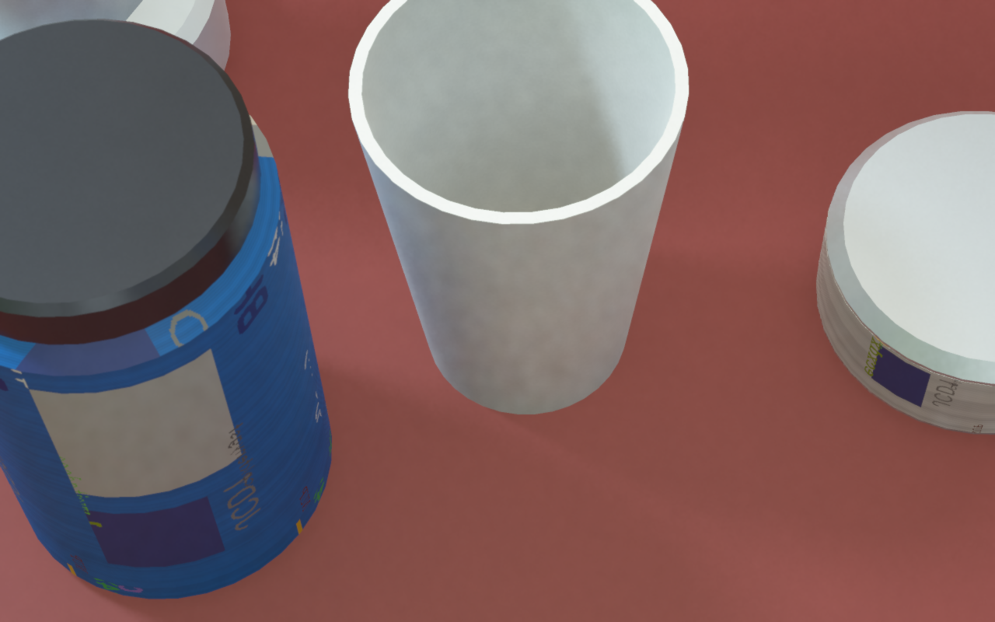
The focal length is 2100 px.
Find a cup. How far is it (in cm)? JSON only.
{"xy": [521, 148], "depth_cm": 55.1}
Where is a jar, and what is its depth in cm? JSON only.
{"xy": [149, 316], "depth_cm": 42.5}
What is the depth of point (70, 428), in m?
0.451
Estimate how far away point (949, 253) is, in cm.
54.0
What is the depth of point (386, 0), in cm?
63.5
